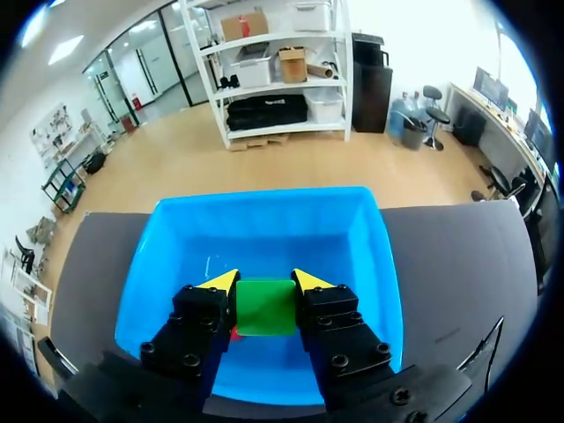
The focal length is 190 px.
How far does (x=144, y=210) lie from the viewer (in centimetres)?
138.7

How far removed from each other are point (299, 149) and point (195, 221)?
1.429m

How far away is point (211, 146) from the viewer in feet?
5.819

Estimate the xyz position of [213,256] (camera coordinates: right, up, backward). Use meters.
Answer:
(-0.070, -0.061, -0.209)

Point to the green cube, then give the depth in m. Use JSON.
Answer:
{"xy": [264, 309], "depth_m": 0.096}

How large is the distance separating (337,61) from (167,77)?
296.0cm

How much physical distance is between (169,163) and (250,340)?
2.016 meters

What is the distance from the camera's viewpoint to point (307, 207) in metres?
0.171

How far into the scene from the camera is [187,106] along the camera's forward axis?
113.00 inches

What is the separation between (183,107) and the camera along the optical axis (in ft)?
9.462

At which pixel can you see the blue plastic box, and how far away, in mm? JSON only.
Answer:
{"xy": [374, 256], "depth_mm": 125}

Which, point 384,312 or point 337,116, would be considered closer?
point 384,312

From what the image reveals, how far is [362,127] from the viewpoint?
1.521 metres

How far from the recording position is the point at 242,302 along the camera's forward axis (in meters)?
0.097

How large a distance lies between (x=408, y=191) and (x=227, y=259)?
1.341m

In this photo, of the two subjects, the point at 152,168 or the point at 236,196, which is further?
the point at 152,168

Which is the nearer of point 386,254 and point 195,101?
point 386,254

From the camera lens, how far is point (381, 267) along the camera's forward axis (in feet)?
0.374

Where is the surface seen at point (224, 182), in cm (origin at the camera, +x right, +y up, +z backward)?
(-36.9, 17.6, -140.0)
